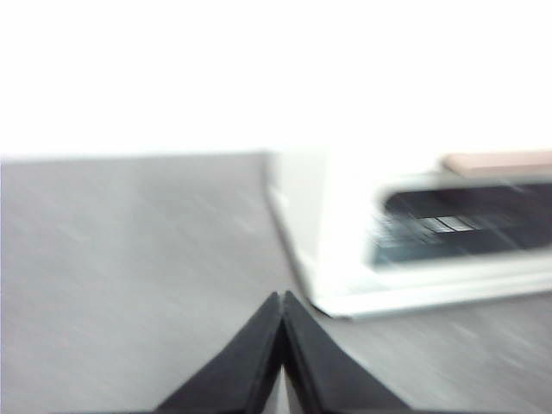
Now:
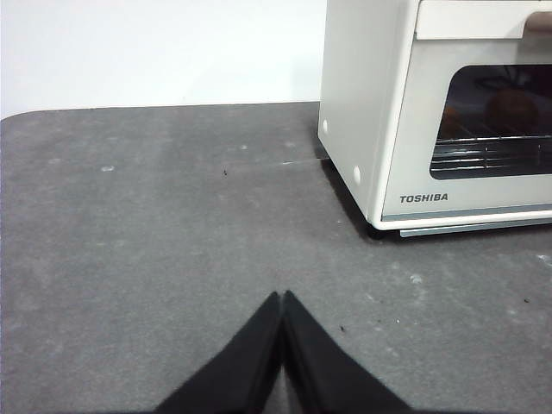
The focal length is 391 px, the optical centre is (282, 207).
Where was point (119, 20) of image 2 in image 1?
[81, 75]
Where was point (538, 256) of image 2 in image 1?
[456, 328]
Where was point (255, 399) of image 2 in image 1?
on the gripper
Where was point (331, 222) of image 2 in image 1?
hidden
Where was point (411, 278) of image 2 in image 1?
hidden
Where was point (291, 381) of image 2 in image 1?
on the gripper
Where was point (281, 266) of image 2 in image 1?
hidden
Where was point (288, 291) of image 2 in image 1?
on the gripper
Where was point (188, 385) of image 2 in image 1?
on the gripper
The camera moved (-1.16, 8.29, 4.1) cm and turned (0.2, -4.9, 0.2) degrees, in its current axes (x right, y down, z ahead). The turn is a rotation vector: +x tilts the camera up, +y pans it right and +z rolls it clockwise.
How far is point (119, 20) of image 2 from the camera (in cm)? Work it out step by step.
Same point in image 1: (81, 75)
Lens distortion: small
Without the rotation = (81, 75) rotated by (-0.2, 4.9, -0.2) degrees = (121, 82)
Disparity in y = 82 - 20 = 62 px
Pixels from centre = 82 - 207 = -125 px
Depth = (focal length * move down - pixels from centre * move ahead) / disparity = (391 * 8.29 - (-125) * 4.1) / 62 = (3241.39 - (-512.5)) / 62 = 3753.89 / 62 = 60.5 cm
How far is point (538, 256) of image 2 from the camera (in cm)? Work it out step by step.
Same point in image 1: (456, 328)
Lens distortion: small
Without the rotation = (456, 328) rotated by (-0.2, 4.9, -0.2) degrees = (498, 334)
Disparity in y = 334 - 256 = 78 px
Pixels from centre = 334 - 207 = 127 px
Depth = (focal length * move down - pixels from centre * move ahead) / disparity = (391 * 8.29 - 127 * 4.1) / 78 = (3241.39 - 520.7) / 78 = 2720.69 / 78 = 34.9 cm
